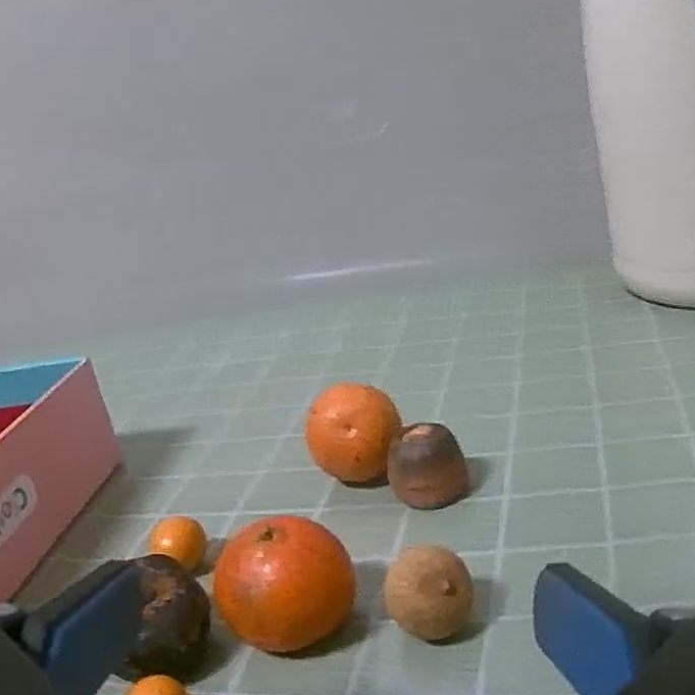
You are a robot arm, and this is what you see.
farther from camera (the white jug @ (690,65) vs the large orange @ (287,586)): The white jug
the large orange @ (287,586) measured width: 4.2cm
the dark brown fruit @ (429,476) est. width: 3.0cm
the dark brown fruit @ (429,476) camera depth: 27.9cm
